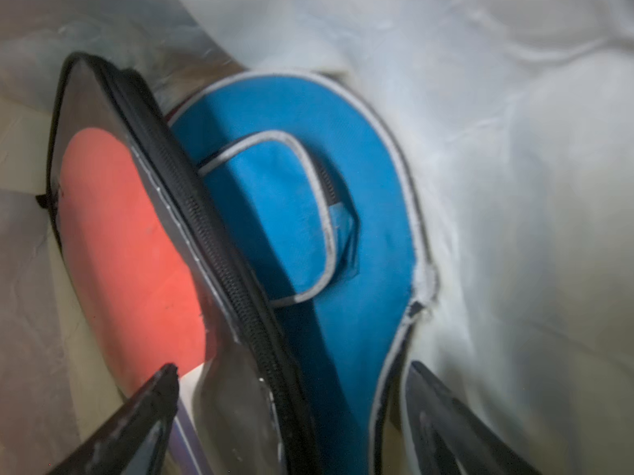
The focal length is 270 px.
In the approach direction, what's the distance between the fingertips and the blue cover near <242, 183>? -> 6.8cm
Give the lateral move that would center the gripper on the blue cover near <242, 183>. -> Left 2.5cm
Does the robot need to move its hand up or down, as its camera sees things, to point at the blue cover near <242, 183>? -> Up
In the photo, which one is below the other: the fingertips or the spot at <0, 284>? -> The fingertips
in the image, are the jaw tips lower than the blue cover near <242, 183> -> Yes
